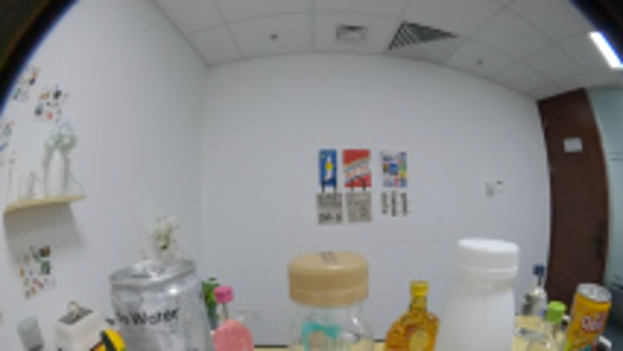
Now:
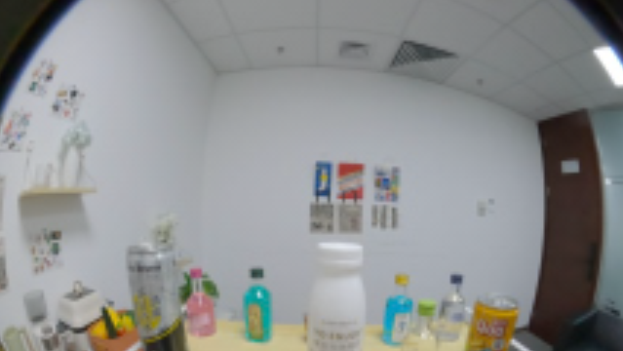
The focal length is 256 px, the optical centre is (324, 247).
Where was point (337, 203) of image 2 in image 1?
[345, 192]
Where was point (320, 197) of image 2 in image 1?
[326, 187]
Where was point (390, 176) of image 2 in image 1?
[398, 162]
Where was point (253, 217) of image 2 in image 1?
[256, 213]
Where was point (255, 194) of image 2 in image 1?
[258, 188]
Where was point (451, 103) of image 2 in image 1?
[453, 84]
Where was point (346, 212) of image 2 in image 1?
[355, 200]
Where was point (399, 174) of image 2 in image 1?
[406, 158]
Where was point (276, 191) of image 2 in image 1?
[279, 183]
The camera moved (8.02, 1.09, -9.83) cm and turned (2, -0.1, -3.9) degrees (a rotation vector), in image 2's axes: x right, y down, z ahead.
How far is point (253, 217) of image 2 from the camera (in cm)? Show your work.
Same point in image 1: (256, 213)
Lens distortion: small
Without the rotation = (256, 213) rotated by (-2, 0.1, 3.9) degrees = (259, 218)
Shift in x = 259 - 253 = 6 px, too small to triangulate
Depth by eye ~ 200.6 cm
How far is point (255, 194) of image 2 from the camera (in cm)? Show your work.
Same point in image 1: (258, 188)
Lens distortion: small
Without the rotation = (258, 188) rotated by (-2, 0.1, 3.9) degrees = (263, 193)
Shift in x = 263 - 255 = 8 px, too small to triangulate
Depth by eye ~ 198.3 cm
